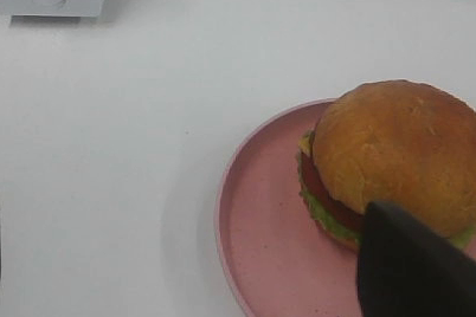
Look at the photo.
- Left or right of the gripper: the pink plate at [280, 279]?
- Right
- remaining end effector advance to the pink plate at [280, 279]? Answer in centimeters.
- 18.7cm
